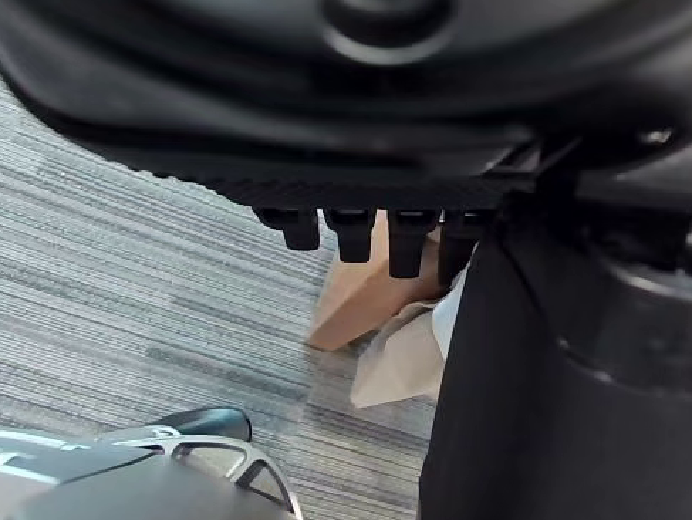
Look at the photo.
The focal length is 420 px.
Which is at a greater distance from the camera, pixel (523, 24) or pixel (107, 267)? Answer: Pixel (107, 267).
Which is at a greater distance from the camera, pixel (23, 387) or pixel (509, 158)? Answer: Pixel (23, 387).
So how far away from us is pixel (239, 357) in this picture? Answer in cm. Answer: 62.2 cm.
Tell me the distance from the camera to pixel (147, 297). Answer in cm. Answer: 61.9 cm.
What's the depth to pixel (81, 263)? Answer in cm. Answer: 61.6 cm.
